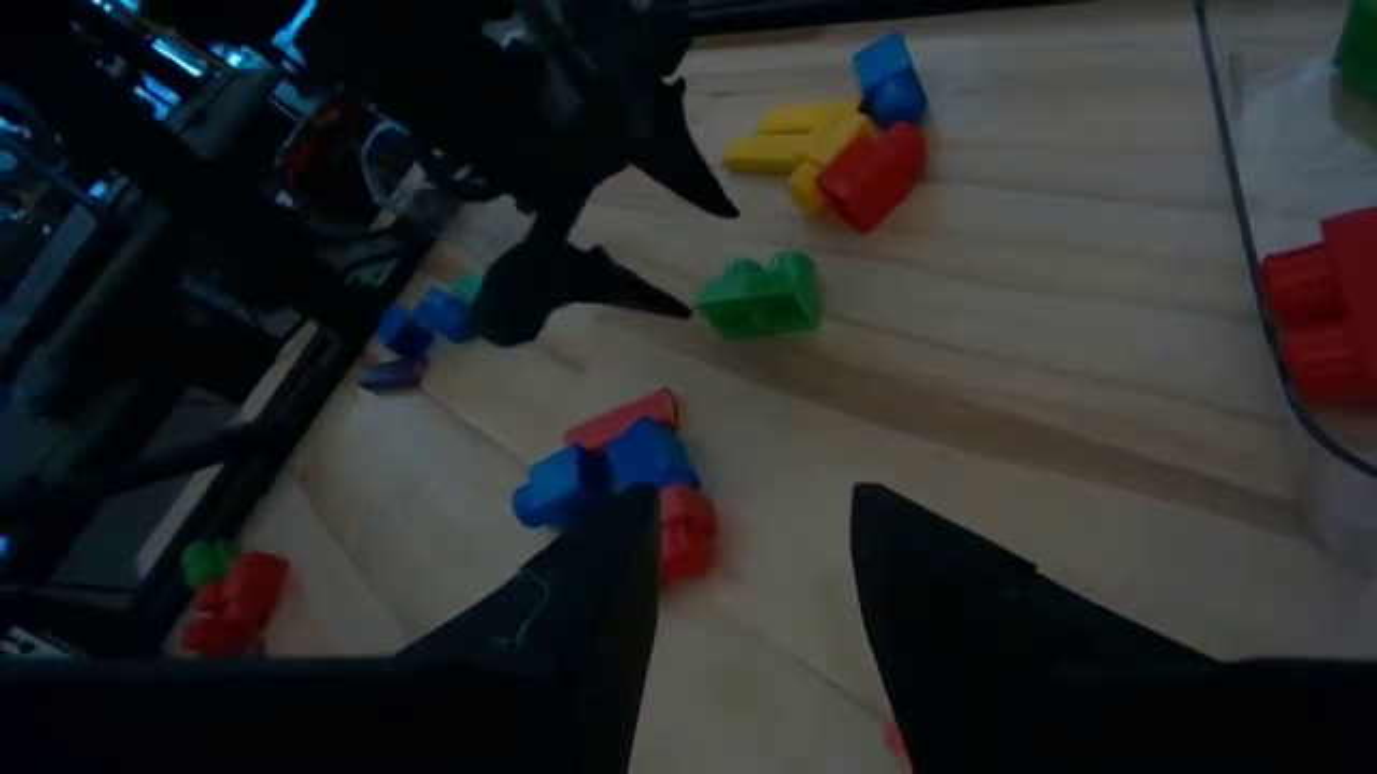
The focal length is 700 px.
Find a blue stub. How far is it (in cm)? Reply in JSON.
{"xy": [648, 454], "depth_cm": 37.5}
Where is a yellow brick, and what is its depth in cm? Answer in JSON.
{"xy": [790, 119], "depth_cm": 46.5}
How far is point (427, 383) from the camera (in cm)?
59.9
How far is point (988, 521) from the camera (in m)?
0.295
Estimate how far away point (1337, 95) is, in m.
0.295
